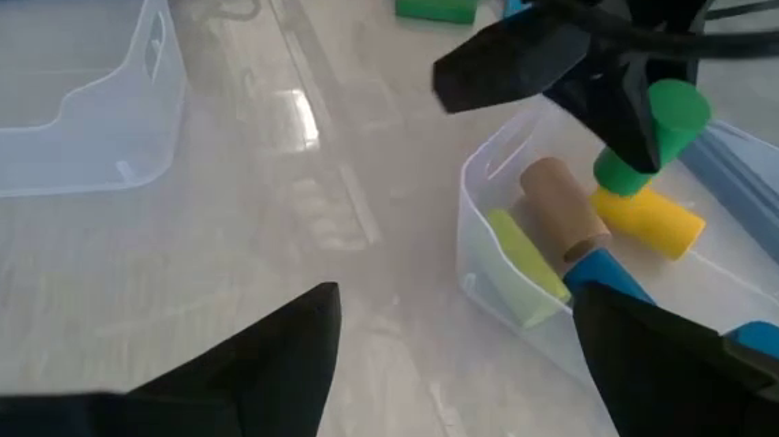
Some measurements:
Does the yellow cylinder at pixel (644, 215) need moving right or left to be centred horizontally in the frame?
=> Left.
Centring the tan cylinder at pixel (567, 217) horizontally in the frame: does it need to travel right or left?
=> Left.
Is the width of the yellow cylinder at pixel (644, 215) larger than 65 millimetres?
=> Nope.
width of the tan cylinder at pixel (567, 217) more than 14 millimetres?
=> Yep.
